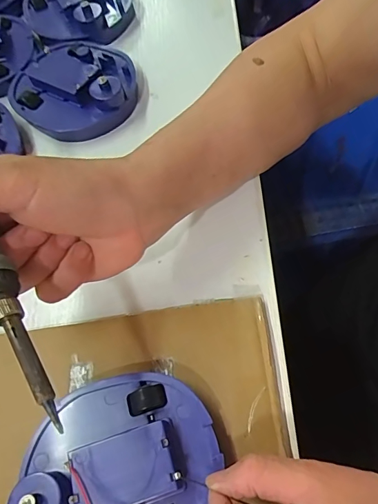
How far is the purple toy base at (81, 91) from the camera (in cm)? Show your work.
Endpoints: (7, 92), (139, 91)
Physical size: about 11.9 cm
Apparent size = sqrt((139 - 7)^2 + (92 - 91)^2) = 132 px
Focal length: about 380 px
Distance = focal length * physical size / apparent size = 380 * 11.9 / 132 = 34.3 cm
